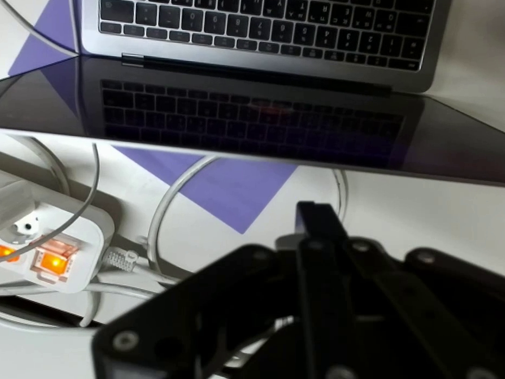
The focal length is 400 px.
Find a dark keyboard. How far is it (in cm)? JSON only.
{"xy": [352, 25], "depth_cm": 33.6}
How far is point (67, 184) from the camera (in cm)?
37.5
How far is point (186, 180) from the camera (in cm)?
37.9
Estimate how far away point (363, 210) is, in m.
0.396
